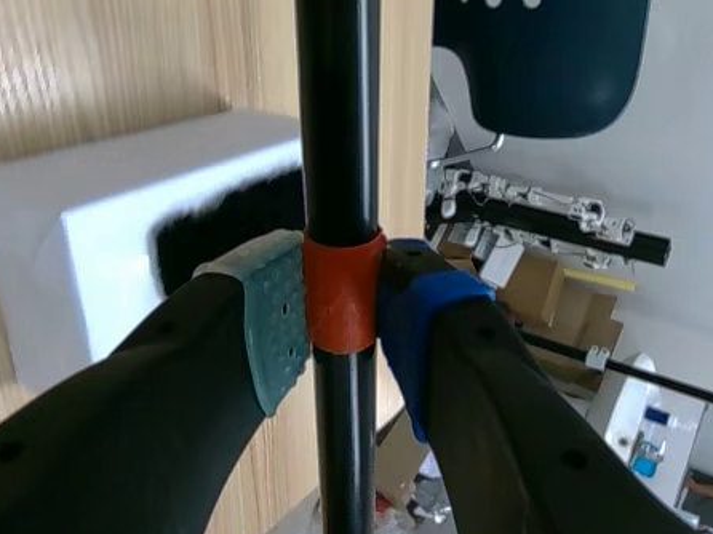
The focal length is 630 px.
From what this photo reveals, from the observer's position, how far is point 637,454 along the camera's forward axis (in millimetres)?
2209

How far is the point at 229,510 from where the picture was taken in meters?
0.48

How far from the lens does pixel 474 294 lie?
98 mm

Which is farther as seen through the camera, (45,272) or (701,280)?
(701,280)

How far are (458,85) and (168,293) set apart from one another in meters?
1.58

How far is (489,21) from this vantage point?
83.5 cm

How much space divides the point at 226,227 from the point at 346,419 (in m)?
0.18

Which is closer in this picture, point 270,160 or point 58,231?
point 58,231

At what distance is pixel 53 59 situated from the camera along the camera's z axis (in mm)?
290

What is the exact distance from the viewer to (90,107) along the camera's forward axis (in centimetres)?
31.1

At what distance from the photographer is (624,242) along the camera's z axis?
5.417 ft

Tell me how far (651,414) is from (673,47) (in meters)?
1.41

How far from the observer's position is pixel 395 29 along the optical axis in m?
0.48

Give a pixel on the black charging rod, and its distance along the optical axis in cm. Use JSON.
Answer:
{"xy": [338, 69], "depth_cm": 9.7}

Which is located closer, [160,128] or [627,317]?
[160,128]

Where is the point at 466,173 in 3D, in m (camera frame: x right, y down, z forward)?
(0.326, -0.278, 1.833)

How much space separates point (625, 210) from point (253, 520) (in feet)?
5.51

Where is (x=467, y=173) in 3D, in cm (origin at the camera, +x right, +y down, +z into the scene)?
(33.1, -27.8, 183.2)
